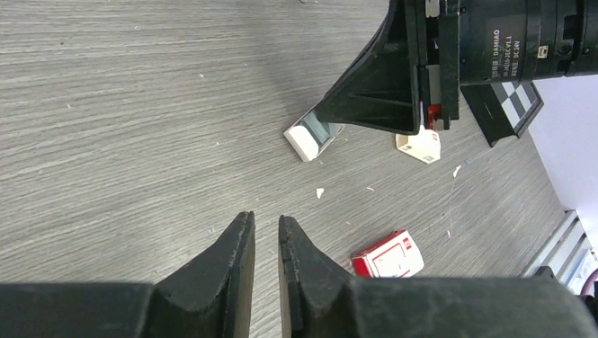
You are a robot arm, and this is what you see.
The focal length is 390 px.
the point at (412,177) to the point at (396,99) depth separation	6 inches
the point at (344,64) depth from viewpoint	16 inches
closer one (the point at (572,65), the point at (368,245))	The point at (572,65)
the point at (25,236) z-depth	7 inches
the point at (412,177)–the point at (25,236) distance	14 inches
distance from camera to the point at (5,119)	8 inches
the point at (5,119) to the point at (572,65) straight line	12 inches
